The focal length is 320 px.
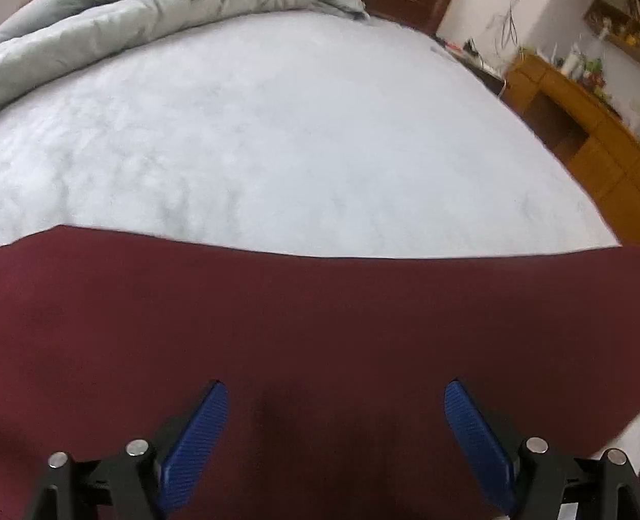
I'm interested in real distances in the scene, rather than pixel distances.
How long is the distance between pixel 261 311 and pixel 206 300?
3.9 cm

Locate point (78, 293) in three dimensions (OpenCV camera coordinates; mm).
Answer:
(-174, 18, 179)

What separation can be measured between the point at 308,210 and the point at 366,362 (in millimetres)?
159

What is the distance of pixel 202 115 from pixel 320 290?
31.9cm

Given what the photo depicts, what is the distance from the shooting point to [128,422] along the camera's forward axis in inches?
5.42

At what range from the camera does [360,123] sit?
457 millimetres

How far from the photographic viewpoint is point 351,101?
1.667ft

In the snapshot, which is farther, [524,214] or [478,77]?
[478,77]

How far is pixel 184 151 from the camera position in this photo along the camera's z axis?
1.057ft

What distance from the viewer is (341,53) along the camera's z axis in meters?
0.710

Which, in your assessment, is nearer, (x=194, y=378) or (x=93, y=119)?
(x=194, y=378)

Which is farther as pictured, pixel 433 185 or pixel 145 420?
pixel 433 185

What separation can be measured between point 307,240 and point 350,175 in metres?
0.122

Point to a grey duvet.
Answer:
(144,4)

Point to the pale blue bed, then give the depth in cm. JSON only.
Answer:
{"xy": [286, 141], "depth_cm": 37.8}

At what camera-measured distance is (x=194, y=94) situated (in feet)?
1.401

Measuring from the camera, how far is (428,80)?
29.42 inches

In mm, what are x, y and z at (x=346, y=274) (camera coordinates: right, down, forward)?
(20, 11, 245)

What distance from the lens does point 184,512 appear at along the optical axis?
0.386ft
